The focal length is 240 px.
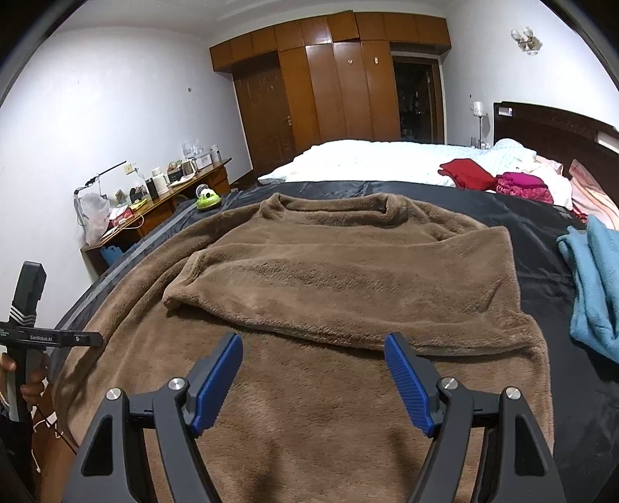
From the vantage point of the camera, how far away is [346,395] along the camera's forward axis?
0.159 meters

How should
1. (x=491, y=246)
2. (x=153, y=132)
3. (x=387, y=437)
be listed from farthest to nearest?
(x=153, y=132)
(x=491, y=246)
(x=387, y=437)

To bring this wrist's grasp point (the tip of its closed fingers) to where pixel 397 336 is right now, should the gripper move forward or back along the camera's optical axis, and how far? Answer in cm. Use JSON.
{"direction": "back", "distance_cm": 2.6}

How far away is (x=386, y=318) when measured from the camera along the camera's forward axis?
0.662 ft

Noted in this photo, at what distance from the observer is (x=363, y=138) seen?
9.635 ft

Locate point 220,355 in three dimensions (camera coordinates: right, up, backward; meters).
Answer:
(-0.039, -0.035, -0.091)

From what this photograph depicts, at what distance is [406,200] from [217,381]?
36.1 cm

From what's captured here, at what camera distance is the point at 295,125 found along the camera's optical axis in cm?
297.7

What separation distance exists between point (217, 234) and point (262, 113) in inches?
156.19

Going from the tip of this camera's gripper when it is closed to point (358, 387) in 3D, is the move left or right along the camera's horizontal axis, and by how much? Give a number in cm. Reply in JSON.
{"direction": "right", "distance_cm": 3.3}

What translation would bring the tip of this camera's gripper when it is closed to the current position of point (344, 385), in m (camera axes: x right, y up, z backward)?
(0.023, -0.051, -0.037)

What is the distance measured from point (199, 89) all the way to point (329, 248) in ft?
11.760

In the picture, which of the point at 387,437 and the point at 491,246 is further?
the point at 491,246

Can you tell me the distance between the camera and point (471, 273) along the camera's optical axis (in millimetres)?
212

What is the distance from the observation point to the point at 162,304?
27.6cm

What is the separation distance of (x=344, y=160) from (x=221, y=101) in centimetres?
301.0

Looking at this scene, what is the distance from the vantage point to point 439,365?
16.2cm

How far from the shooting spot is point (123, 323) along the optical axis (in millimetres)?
236

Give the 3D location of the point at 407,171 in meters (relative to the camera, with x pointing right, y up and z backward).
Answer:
(0.482, 0.513, -1.077)

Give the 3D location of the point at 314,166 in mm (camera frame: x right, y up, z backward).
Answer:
(4, 569, -1202)

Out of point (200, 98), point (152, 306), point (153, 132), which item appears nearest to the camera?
point (152, 306)

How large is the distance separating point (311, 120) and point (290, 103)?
42.2 cm

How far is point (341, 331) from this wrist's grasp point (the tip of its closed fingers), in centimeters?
6.7

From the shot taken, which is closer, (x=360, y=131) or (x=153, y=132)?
(x=153, y=132)

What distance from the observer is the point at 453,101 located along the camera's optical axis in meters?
2.383

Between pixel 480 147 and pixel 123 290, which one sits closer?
pixel 123 290

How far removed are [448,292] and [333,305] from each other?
0.374 ft
